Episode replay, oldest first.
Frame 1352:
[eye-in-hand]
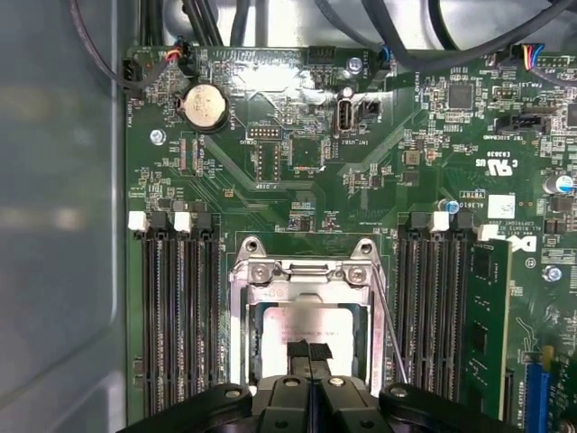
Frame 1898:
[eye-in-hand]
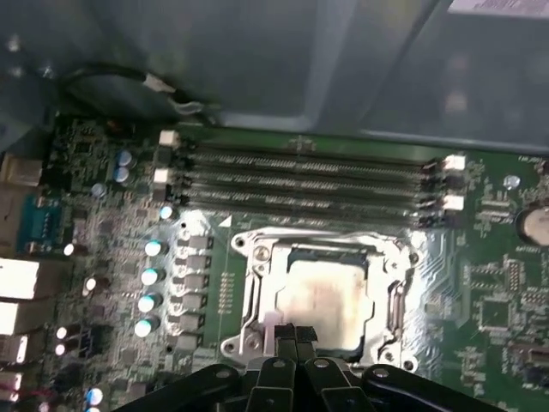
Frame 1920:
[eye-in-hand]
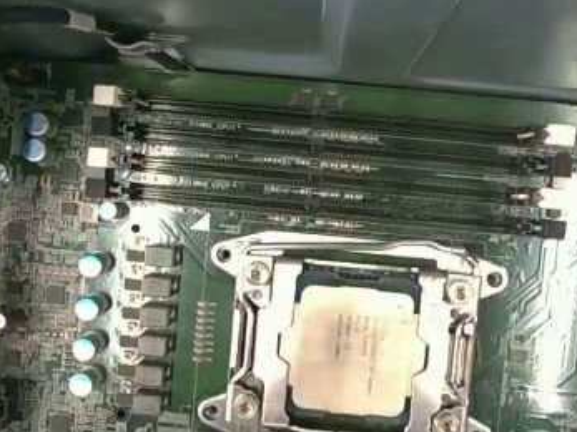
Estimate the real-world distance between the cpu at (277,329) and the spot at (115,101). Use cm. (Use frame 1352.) 13.5 centimetres
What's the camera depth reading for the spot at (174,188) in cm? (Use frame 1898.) 18.1 centimetres
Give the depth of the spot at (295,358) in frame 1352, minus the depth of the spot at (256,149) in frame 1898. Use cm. -5.0 centimetres
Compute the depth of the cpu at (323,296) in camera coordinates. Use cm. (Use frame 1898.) 17.6 centimetres
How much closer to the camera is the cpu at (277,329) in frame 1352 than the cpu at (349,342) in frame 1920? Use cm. 5.3 centimetres
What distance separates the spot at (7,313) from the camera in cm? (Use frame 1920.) 23.0 centimetres
